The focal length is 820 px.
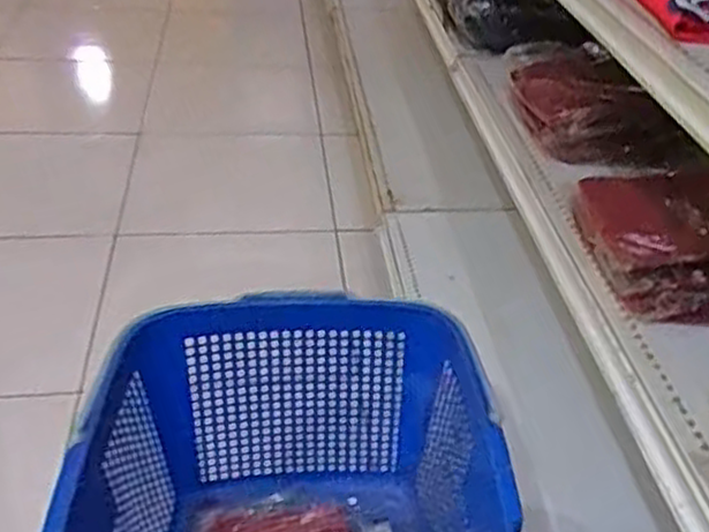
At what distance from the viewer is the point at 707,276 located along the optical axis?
0.69m

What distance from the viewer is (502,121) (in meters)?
1.12

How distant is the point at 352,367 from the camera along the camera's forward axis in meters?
0.76

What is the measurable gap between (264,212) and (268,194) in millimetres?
49

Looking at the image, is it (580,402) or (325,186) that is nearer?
(580,402)

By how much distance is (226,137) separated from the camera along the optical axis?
6.718 feet

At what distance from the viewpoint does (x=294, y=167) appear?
6.894ft

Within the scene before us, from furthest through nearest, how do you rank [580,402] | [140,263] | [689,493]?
[140,263] → [580,402] → [689,493]

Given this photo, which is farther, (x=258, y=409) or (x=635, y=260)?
(x=258, y=409)

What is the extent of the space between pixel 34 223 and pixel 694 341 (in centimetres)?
127.5

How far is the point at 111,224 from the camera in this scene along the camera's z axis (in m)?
1.60

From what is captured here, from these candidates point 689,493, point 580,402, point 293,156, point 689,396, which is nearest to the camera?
point 689,493

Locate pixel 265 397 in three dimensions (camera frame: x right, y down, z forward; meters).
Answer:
(-0.079, 0.119, 0.777)

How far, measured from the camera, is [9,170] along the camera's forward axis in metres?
1.81

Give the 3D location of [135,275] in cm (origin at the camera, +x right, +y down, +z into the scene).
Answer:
(-42.1, 1.5, 165.5)

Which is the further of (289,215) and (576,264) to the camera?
(289,215)

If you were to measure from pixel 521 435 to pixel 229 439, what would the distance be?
33.8 cm

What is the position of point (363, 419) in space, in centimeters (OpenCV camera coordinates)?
(1.0, 14.4, 79.1)

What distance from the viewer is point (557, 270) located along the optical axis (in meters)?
0.82

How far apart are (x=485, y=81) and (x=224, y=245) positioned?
0.69m

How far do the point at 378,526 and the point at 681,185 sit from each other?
0.43 metres

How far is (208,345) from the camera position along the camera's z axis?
73.6 cm

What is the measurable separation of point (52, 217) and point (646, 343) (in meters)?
1.25
